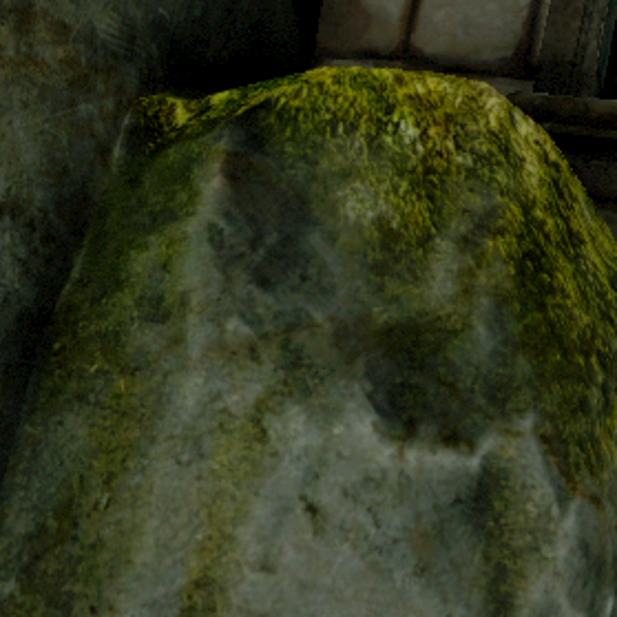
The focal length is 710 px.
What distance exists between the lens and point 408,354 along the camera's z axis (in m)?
1.02

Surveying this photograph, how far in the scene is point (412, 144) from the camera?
1.17 metres

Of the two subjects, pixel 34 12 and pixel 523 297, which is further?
pixel 523 297

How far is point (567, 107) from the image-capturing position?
66.1 inches

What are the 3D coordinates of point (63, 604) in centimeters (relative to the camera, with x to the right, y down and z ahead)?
(-33, 38, 99)

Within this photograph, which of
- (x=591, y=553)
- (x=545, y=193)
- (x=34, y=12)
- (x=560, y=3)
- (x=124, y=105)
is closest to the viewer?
(x=34, y=12)

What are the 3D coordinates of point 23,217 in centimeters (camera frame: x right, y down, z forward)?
(-42, -13, 98)

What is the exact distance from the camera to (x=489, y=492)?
1056 millimetres

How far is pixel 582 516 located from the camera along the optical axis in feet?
3.57

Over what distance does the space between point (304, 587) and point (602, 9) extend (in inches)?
61.0

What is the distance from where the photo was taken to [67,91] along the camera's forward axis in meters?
1.03

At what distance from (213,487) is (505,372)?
429 mm

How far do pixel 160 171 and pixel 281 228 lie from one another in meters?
0.24

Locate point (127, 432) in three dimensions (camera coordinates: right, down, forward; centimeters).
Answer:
(-26, 16, 100)

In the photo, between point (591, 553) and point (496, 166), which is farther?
point (496, 166)

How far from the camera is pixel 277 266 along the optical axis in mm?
1020

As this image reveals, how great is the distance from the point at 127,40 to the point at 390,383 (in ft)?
2.35

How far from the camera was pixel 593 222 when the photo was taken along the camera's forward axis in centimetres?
139

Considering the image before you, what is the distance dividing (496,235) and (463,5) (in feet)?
3.35

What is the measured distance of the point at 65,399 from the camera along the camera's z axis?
104cm

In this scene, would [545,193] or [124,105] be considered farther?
[545,193]

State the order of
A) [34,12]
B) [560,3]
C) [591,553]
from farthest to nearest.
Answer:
[560,3], [591,553], [34,12]

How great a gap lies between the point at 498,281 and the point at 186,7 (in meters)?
0.79
